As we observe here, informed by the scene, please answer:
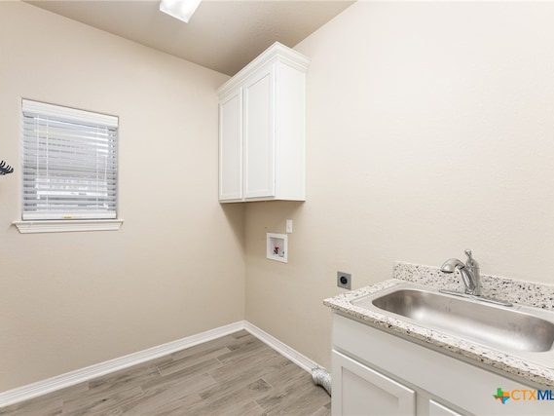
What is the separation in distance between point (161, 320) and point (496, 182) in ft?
8.55

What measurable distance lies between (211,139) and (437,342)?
243 cm

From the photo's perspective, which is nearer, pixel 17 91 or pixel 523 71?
pixel 523 71

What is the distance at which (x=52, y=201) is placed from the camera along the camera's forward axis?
185 centimetres

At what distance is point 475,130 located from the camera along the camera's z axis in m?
1.31

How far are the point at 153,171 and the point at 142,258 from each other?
776mm

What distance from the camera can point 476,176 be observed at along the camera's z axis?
131 cm

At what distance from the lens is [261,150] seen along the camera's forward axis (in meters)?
2.11

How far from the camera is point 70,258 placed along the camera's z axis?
188 cm

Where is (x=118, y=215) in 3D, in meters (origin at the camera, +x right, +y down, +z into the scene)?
(-1.33, 0.07, 2.08)

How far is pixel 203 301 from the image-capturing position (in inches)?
101

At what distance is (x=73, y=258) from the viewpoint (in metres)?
1.89

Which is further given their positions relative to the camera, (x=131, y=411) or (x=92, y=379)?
(x=92, y=379)

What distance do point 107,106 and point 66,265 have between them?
1291mm

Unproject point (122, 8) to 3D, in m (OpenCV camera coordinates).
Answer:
(-1.13, -1.45, 1.81)

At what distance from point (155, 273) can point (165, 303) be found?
0.31 meters

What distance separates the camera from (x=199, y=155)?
2.55 m

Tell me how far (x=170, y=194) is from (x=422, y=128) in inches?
80.4

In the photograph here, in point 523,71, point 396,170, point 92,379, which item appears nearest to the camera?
point 523,71

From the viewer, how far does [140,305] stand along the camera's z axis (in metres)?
2.19

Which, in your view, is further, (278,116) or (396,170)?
(278,116)

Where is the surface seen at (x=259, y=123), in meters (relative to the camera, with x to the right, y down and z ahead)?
(-0.15, -0.70, 2.13)

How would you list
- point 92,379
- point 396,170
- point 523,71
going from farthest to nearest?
point 92,379 > point 396,170 > point 523,71
